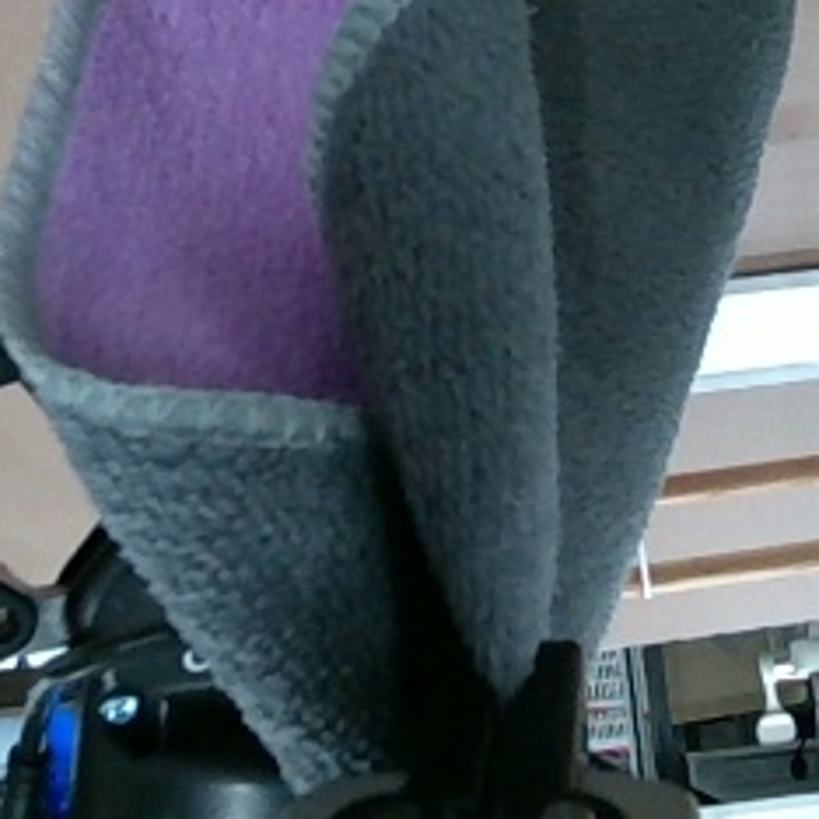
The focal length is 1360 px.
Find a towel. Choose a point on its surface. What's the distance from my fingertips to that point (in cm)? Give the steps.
Where the fingertips would meet: at (513, 705), depth: about 16.4 cm
Towel: at (372, 204), depth: about 13.4 cm
Ahead = object depth - fingertip depth = 13.4 - 16.4 = -3.0 cm
Right of the fingertips: about -1.2 cm
Down from the fingertips: about -6.0 cm
Total distance = sqrt(ahead^2 + right^2 + down^2) = sqrt((-3.0)^2 + (-1.2)^2 + (-6.0)^2) = 6.8 cm
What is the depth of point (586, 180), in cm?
17.7
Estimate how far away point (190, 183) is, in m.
0.146
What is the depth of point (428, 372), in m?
0.137
